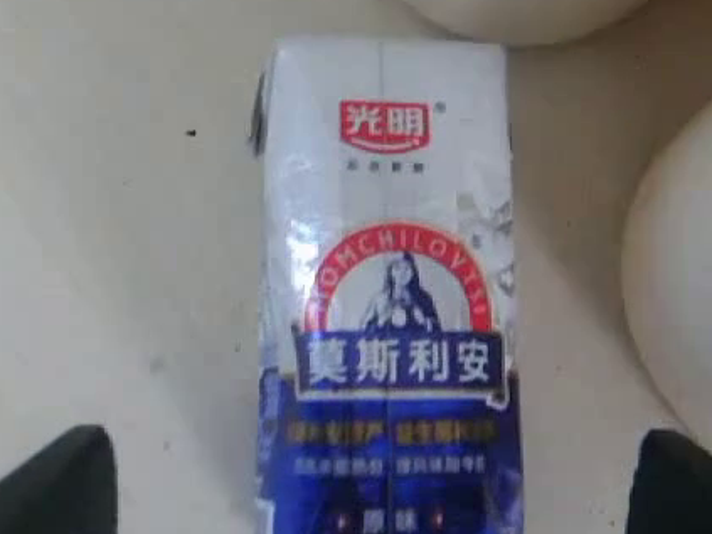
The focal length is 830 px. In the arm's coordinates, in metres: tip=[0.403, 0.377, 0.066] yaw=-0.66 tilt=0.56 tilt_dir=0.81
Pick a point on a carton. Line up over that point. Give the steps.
Carton: pixel (389, 332)
Where the gripper would land: (374, 475)
Error right in the picture ≈ 0.002 m
Error up in the picture ≈ 0.025 m
Picture right, in the arm's axes = (cos(yaw), sin(yaw)) = (cos(-0.66), sin(-0.66)) = (0.790, -0.613)
Picture up, in the arm's axes = (-sin(yaw), cos(yaw)) = (0.613, 0.790)
Move = error right * picture right + error up * picture up = 0.002 * (0.790, -0.613) + 0.025 * (0.613, 0.790) = (0.017, 0.019) m
Goal = tip + move = (0.403, 0.377) + (0.017, 0.019) = (0.420, 0.396) m
Length of the move = sqrt(0.017^2 + 0.019^2) = 0.025 m
Lined up before the move (within 0.02 m)? 0.025 >= 0.02, so no
